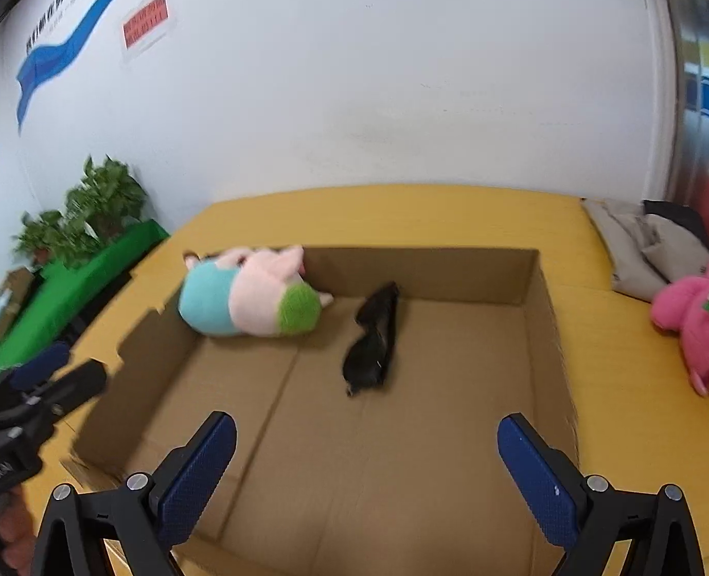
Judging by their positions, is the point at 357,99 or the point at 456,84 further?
the point at 357,99

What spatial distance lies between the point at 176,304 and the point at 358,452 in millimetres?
287

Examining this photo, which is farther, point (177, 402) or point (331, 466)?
point (177, 402)

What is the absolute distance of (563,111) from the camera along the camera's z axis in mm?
491

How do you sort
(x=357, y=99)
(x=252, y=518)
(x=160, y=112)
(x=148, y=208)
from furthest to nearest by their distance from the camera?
(x=148, y=208)
(x=160, y=112)
(x=357, y=99)
(x=252, y=518)

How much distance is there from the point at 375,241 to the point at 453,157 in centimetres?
31.9

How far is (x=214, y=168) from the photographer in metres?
0.856

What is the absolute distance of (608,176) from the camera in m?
0.530

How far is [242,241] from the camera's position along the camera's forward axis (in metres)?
0.639

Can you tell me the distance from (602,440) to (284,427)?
0.306 metres

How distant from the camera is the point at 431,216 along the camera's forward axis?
57.9cm

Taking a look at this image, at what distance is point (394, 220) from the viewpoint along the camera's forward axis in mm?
588

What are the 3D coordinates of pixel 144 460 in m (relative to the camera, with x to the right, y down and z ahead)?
(-0.237, 0.182, 0.256)

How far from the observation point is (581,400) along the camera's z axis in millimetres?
237

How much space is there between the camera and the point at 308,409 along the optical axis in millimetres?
288

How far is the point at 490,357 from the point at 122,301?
703 millimetres

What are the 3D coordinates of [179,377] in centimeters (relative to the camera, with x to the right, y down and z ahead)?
(-22.2, 10.6, 34.5)
